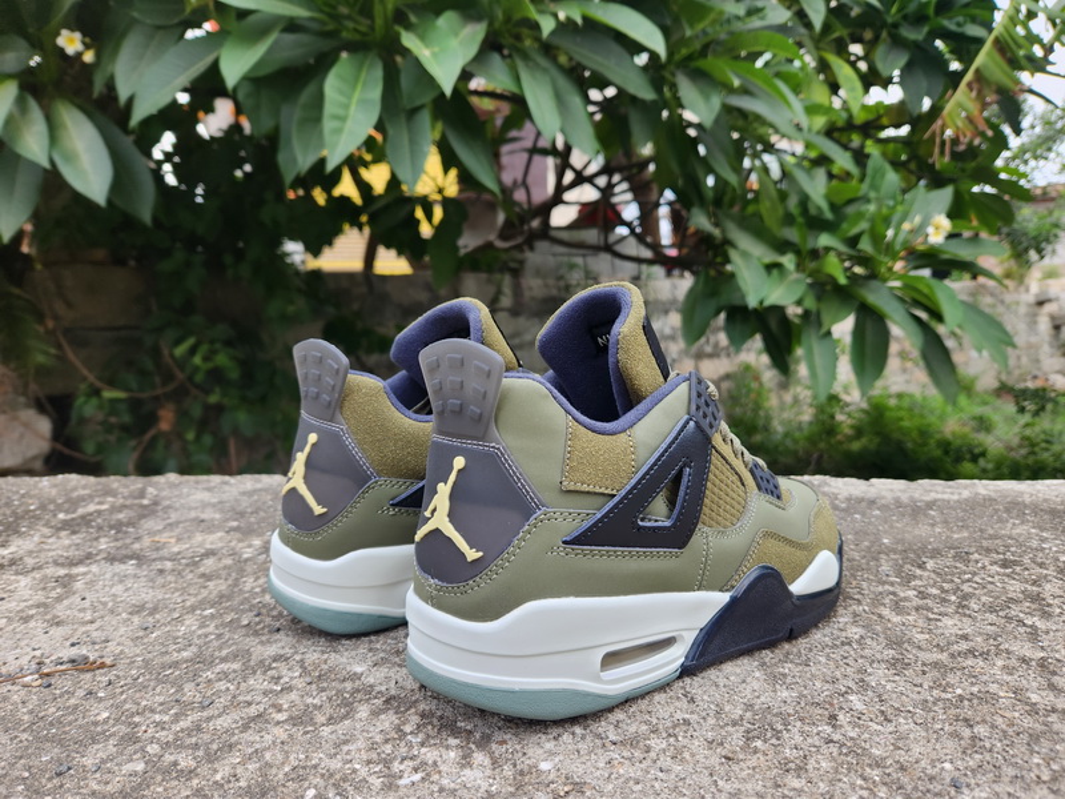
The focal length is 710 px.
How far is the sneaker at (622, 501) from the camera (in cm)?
38.0
